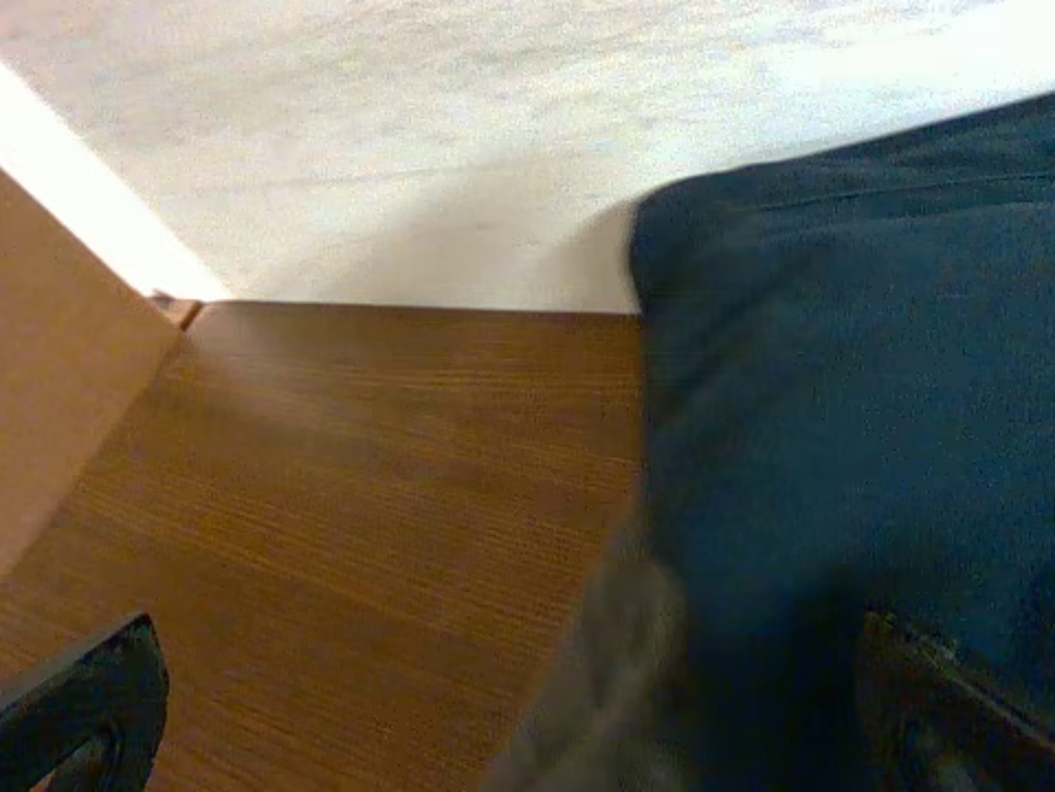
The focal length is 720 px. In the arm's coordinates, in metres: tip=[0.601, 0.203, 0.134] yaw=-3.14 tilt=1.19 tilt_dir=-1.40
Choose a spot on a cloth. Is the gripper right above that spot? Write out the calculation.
Cloth: pixel (930, 289)
Where the gripper would land: below the picture
Gap right in the picture ≈ 0.080 m
Gap up in the picture ≈ 0.078 m
Picture right, in the arm's axes = (cos(yaw), sin(yaw)) = (cos(-3.14), sin(-3.14)) = (-1.000, -0.002)
Picture up, in the arm's axes = (-sin(yaw), cos(yaw)) = (0.002, -1.000)
Move = gap right × picture right + gap up × picture up = 0.080 × (-1.000, -0.002) + 0.078 × (0.002, -1.000) = (-0.080, -0.078) m
New position = tip + move = (0.601, 0.203) + (-0.080, -0.078) = (0.521, 0.125) m
Length of the move = √((-0.080)² + (-0.078)²) = 0.112 m
Lined up (within 0.02 m)? 0.112 ≥ 0.02, so no
